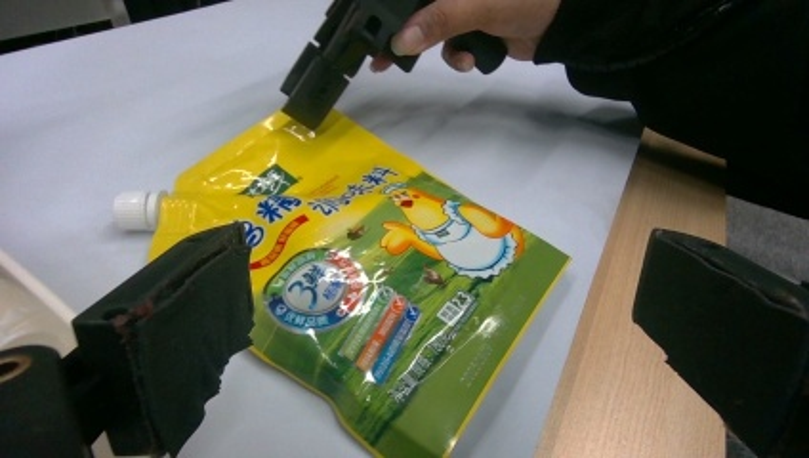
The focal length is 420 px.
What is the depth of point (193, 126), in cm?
29.4
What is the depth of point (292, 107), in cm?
26.0
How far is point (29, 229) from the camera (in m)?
0.210
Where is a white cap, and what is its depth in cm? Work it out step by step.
Position in the image: (136, 205)
Edges: (113, 210), (159, 210)
Apparent size = 159 − 113 = 46 px
Physical size ≈ 2.3 cm
Distance from the camera = focal length × physical size ÷ apparent size = 420 × 2.3 ÷ 46 = 21.0 cm
